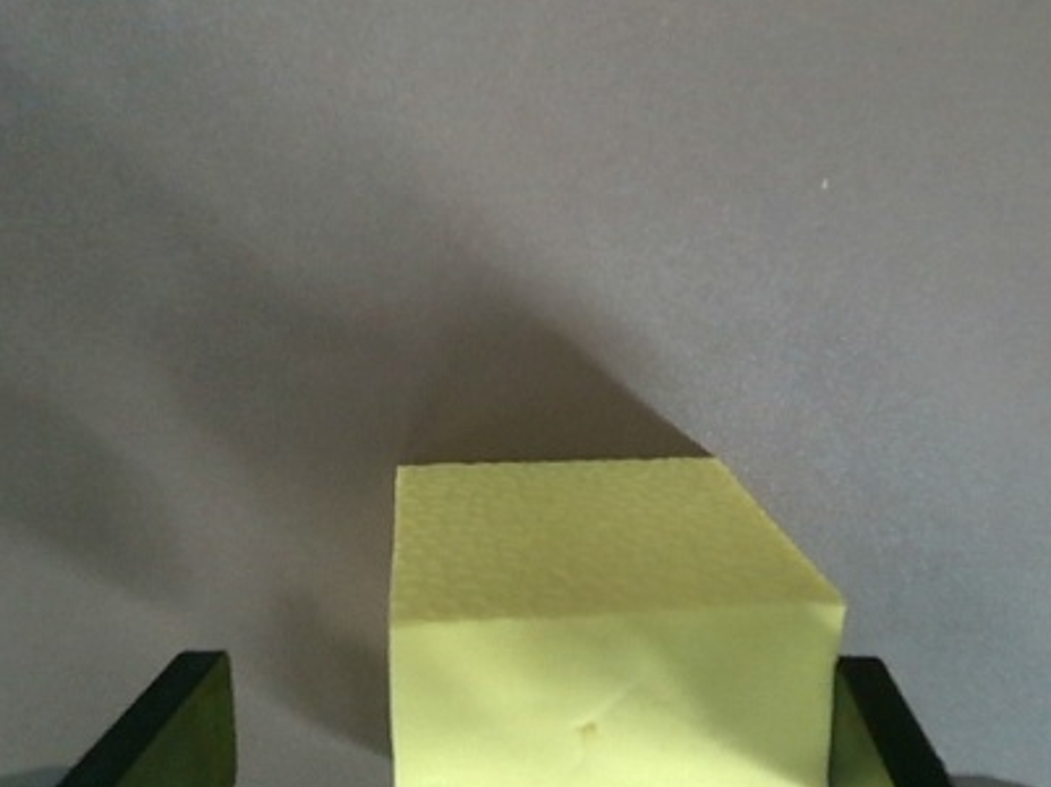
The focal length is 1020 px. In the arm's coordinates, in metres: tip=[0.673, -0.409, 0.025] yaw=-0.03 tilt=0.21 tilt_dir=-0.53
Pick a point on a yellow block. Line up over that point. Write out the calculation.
Yellow block: at (613, 738)
Spot straight below the gripper: (530, 713)
Error right in the image ≈ 0.008 m
Error up in the image ≈ 0.014 m (measured parallel to the ground, though from here the point appears below the landing spot)
Image right, in the arm's axes = (cos(yaw), sin(yaw)) = (cos(-0.03), sin(-0.03)) = (1.000, -0.030)
Image up, in the arm's axes = (-sin(yaw), cos(yaw)) = (0.030, 1.000)
Move = error right × image right + error up × image up = 0.008 × (1.000, -0.030) + 0.014 × (0.030, 1.000) = (0.008, 0.014) m
Goal = tip + move = (0.673, -0.409) + (0.008, 0.014) = (0.681, -0.395) m
Distance to move = √(0.008² + 0.014²) = 0.016 m
Already lined up (within 0.02 m)? 0.016 < 0.02, so yes
